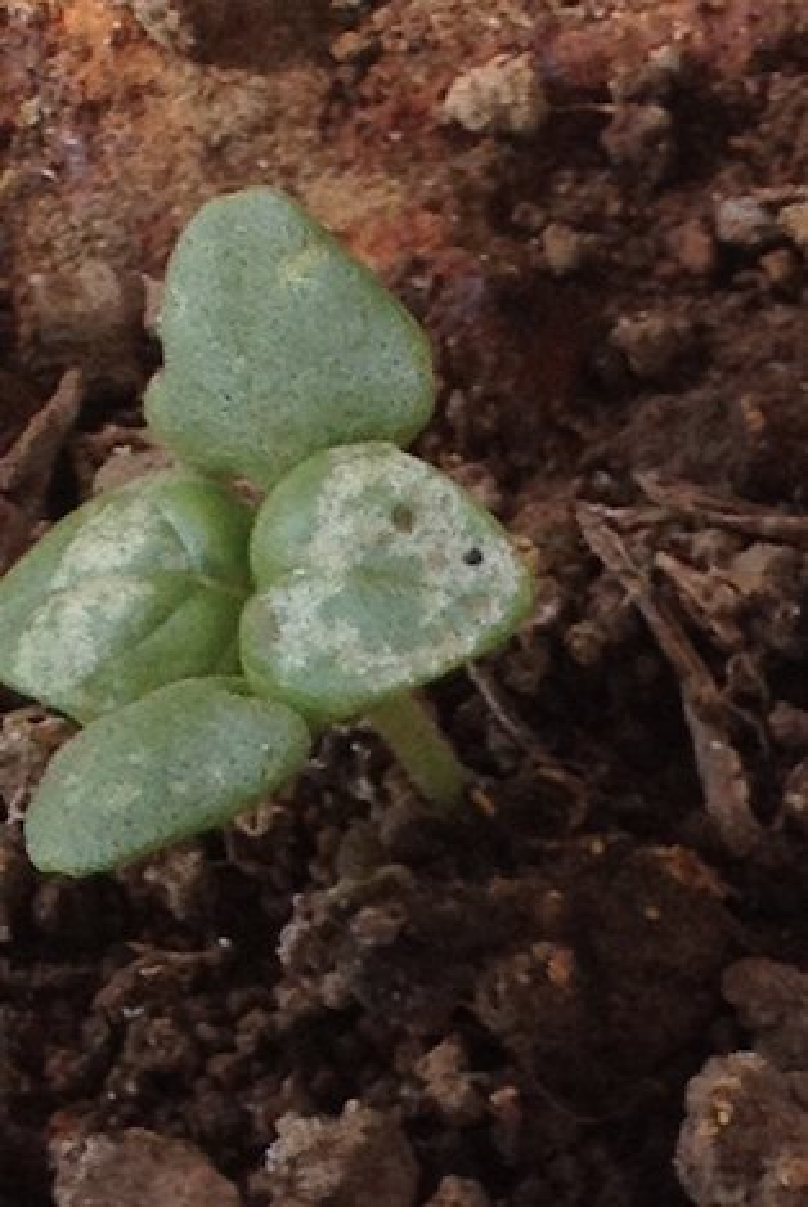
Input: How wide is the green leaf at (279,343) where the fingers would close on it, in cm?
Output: 1.4
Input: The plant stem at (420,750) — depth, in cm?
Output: 16.7
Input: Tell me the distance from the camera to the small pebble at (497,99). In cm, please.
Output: 19.7
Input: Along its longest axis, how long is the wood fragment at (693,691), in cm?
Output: 1.9
